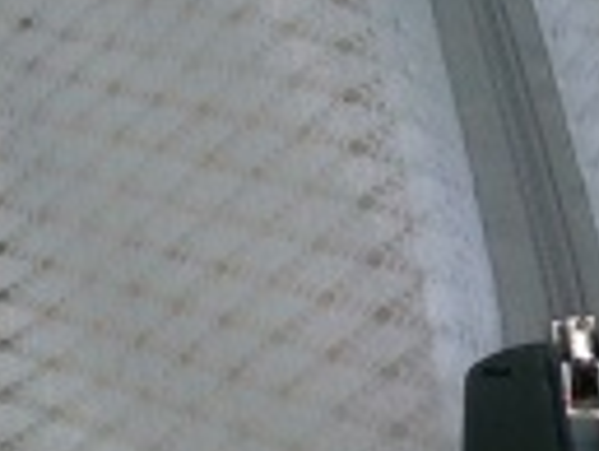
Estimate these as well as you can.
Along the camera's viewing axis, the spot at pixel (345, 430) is 5.1 in out.
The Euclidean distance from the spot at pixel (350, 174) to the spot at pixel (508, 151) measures 0.9 in.
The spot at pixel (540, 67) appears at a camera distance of 5.9 in.
